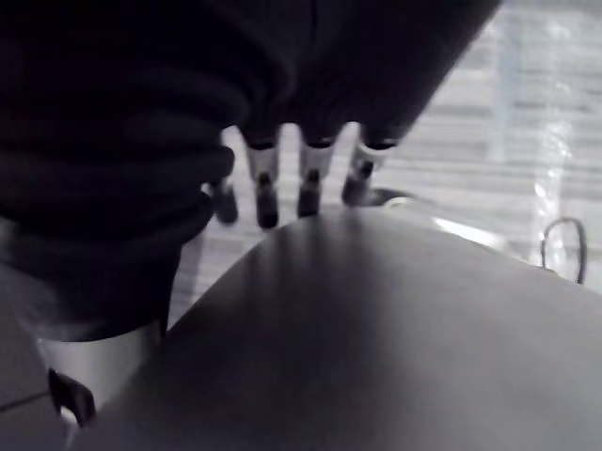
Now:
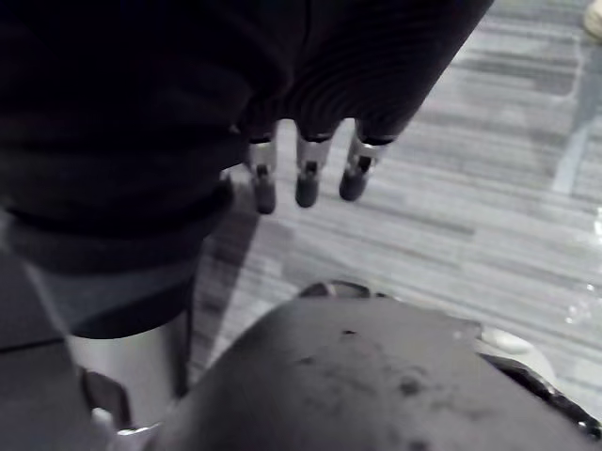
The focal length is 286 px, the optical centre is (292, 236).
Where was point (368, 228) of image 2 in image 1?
hidden
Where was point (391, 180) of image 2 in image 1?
[334, 171]
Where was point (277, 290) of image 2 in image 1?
hidden
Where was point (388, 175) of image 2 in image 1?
[329, 166]
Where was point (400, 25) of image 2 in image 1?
on the gripper
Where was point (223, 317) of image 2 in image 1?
hidden
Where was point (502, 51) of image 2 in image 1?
hidden
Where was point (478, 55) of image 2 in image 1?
hidden
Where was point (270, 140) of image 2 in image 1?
on the gripper
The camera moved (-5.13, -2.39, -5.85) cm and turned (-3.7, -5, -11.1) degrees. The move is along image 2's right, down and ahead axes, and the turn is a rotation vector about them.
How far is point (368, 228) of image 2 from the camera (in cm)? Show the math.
Match in image 1: hidden, so can't triangulate
Estimated depth ≈ 61.2 cm
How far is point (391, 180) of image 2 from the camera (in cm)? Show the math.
Match in image 1: (334, 171)
Lens distortion: small
Corrected for the turn = (334, 171) rotated by (3.7, 5, 11.1) degrees = (375, 162)
Parallax in y = 162 - 180 = -18 px
Pixels from centre = 162 - 236 = -74 px
Depth = (focal length · move down - pixels from centre · move ahead) / parallax = (286 · (-2.39) - (-74) · (-5.85)) / (-18) = (-683.54 - 432.9) / (-18) = -1116.44 / (-18) = 62.0 cm
